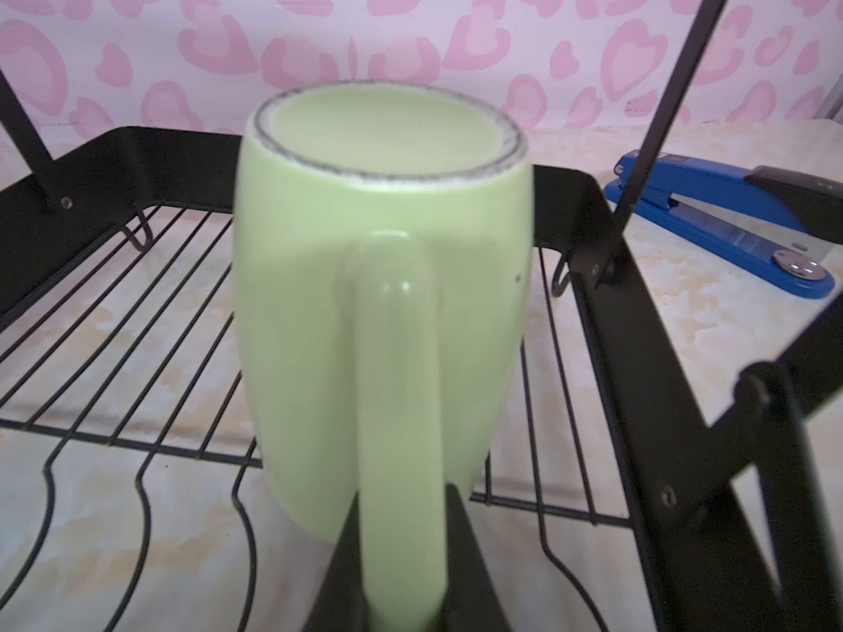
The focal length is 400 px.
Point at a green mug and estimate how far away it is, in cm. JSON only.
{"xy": [384, 199], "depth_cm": 6.4}
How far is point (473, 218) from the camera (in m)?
0.068
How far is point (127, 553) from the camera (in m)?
0.144
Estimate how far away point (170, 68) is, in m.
0.386
